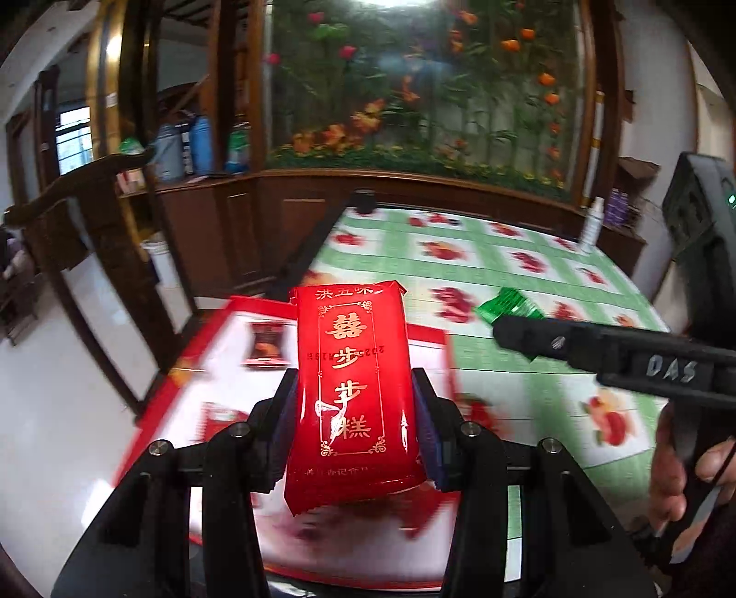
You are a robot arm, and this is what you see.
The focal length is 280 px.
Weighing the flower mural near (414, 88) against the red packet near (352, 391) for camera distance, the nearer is the red packet.
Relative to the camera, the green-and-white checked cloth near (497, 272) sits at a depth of 48.7 cm.
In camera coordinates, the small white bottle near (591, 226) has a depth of 58.5 cm.
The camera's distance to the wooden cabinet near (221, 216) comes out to 132.8 cm.
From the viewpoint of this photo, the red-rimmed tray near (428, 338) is 31.3 cm away.
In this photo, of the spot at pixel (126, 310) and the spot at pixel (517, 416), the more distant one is the spot at pixel (126, 310).
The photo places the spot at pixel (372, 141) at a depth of 125.3 cm.
